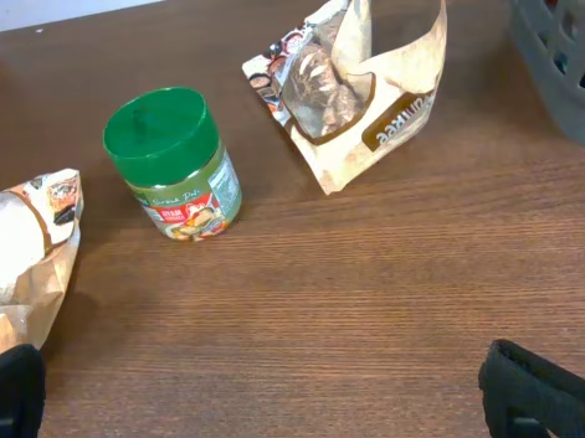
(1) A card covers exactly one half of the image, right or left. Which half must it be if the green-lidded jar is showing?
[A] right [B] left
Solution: [A] right
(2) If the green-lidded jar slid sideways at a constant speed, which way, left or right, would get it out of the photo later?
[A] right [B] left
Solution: [A] right
